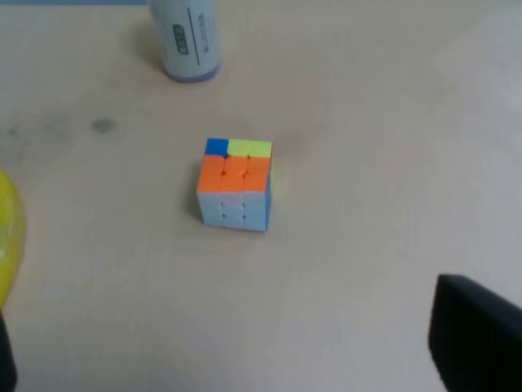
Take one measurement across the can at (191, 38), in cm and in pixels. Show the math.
Physical size ≈ 6.3 cm
Opposite edges: (159, 42), (218, 35)
Apparent size = √((218 - 159)² + (42 - 35)²) = 59 px
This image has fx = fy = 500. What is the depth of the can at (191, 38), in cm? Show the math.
Depth = focal length · physical size / apparent size = 500 · 6.3 / 59 = 53.4 cm
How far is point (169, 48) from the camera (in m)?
0.51
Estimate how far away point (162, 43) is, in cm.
51.0
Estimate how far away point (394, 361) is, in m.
0.36
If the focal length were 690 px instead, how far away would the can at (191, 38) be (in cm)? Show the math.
Depth = focal length · physical size / apparent size = 690 · 6.3 / 59 = 73.7 cm
